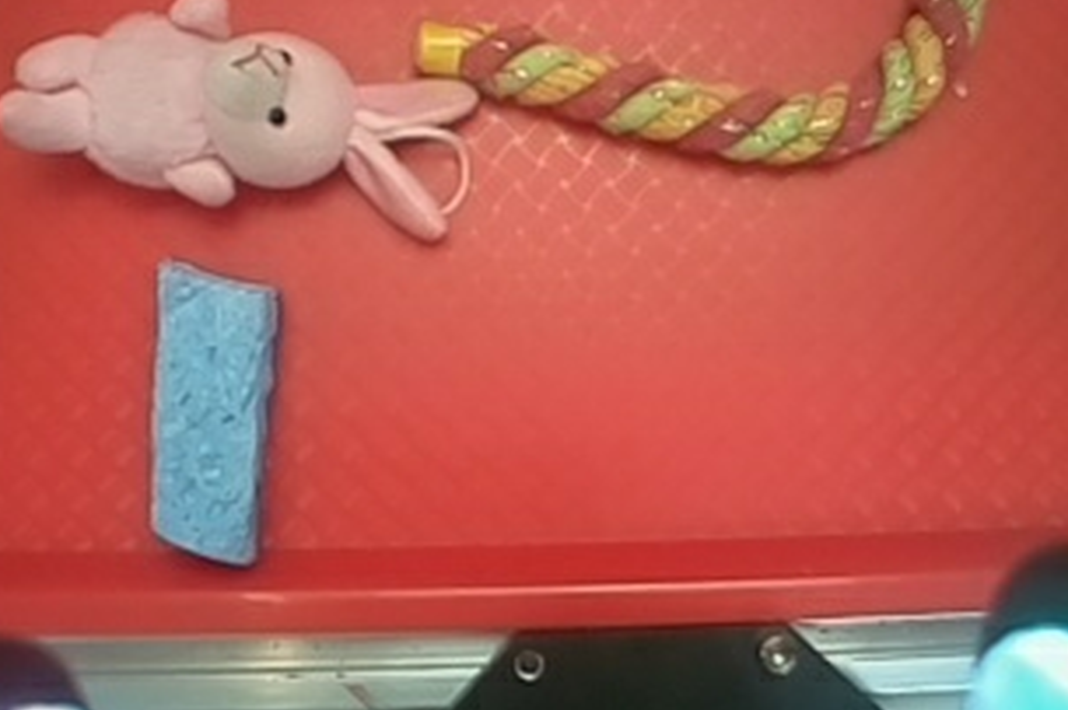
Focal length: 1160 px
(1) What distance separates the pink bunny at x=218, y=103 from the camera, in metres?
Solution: The pink bunny at x=218, y=103 sits about 0.282m away.
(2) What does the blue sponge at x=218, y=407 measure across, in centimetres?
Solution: I'd put it at 2.9cm.
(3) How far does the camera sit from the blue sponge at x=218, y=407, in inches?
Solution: Estimated at 11.1in.
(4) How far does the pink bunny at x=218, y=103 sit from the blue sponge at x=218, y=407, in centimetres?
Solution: Roughly 7.5cm in a straight line.
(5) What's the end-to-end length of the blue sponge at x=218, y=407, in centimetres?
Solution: Somewhere around 6.9cm.
